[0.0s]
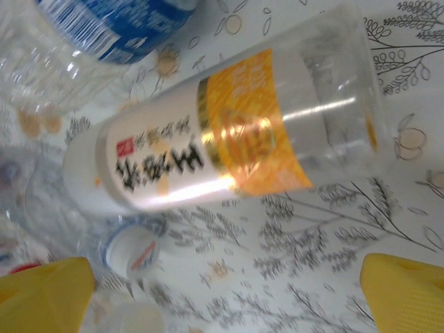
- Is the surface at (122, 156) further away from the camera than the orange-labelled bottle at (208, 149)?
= Yep
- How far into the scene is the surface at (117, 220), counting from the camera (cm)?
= 17.6
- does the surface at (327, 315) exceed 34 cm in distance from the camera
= Nope
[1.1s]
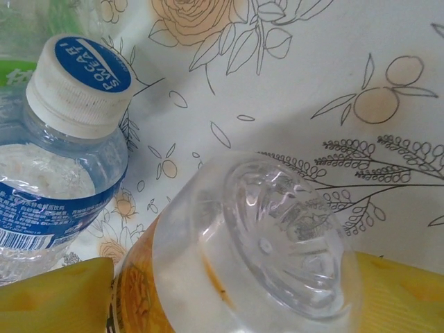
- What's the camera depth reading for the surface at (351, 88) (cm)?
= 8.1
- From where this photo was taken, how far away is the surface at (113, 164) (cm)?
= 11.7
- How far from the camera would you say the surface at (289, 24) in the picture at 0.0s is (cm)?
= 12.5
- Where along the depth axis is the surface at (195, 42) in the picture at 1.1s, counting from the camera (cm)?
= 10.3
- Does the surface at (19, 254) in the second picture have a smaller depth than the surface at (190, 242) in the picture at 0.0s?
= Yep
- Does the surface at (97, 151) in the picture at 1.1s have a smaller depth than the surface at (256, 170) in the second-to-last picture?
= Nope
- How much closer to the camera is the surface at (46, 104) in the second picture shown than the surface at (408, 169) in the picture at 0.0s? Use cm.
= 2.8
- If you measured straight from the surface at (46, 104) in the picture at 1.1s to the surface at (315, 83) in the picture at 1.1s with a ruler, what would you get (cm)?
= 8.6
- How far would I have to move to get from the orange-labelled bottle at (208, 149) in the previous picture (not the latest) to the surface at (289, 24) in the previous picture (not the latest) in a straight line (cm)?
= 7.7
